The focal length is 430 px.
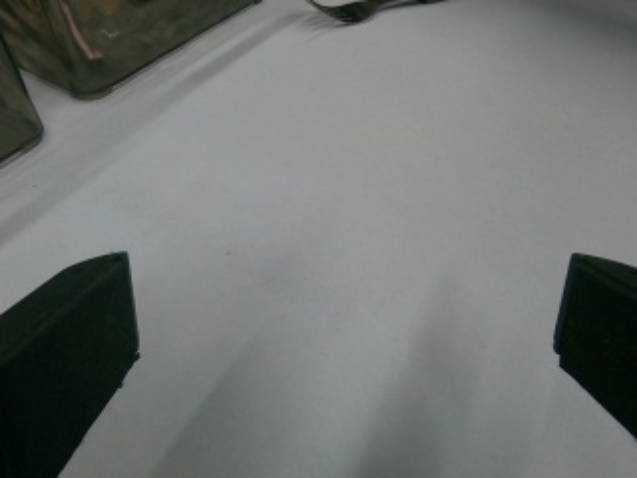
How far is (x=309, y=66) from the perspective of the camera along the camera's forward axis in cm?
23.4

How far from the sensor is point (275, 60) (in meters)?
0.234

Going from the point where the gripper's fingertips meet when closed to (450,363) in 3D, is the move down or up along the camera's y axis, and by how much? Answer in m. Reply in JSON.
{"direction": "down", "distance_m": 0.031}

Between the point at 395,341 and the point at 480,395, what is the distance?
0.096ft

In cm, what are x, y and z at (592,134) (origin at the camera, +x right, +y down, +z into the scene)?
(14.0, -5.4, 22.4)

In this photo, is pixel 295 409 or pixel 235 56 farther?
pixel 235 56

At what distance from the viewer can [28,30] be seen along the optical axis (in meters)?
0.177

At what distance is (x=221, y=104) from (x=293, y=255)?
9.4 centimetres

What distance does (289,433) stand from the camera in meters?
0.117

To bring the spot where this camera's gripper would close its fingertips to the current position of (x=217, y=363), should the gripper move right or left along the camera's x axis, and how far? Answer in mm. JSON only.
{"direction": "left", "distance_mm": 36}

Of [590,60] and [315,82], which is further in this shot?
[590,60]

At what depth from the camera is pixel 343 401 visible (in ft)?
0.406

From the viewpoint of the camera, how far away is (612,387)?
71mm

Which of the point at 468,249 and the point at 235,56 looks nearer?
the point at 468,249

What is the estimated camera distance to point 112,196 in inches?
6.33

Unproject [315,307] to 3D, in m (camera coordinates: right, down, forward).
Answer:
(-0.001, 0.022, 0.142)

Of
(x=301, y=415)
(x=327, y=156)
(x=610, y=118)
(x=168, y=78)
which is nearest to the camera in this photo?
(x=301, y=415)

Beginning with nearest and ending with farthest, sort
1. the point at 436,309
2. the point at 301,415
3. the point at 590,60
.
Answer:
the point at 301,415 < the point at 436,309 < the point at 590,60

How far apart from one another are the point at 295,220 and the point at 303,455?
82 mm

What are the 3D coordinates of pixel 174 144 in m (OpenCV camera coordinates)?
(-0.062, -0.040, 0.183)

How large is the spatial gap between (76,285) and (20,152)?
130 millimetres

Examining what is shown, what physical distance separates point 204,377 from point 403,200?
0.103m

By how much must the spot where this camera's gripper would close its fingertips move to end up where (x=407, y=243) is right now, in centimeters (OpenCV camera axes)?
(2.7, -0.6, 5.0)

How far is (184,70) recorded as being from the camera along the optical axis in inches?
8.56

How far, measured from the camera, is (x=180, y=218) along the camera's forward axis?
6.23 inches

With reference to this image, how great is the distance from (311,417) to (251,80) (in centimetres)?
16.6

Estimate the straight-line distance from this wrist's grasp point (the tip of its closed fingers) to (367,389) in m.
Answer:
0.040
